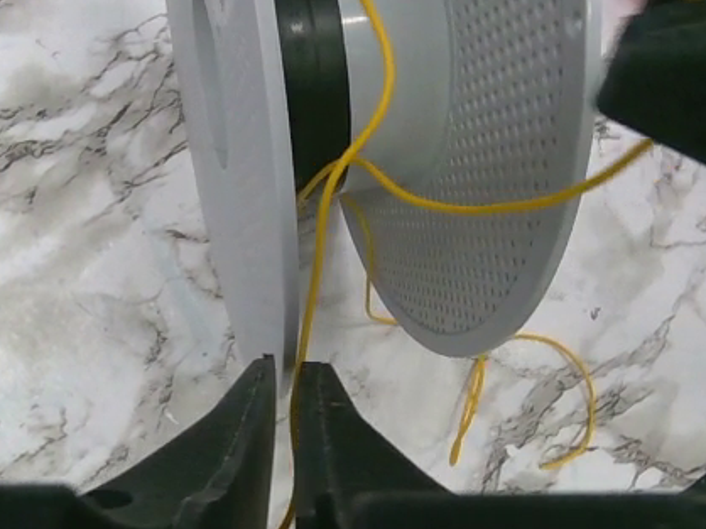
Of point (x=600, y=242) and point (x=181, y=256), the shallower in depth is point (x=181, y=256).
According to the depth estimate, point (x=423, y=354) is 31.9 cm from the camera.
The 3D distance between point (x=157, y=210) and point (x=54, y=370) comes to 8.2 cm.
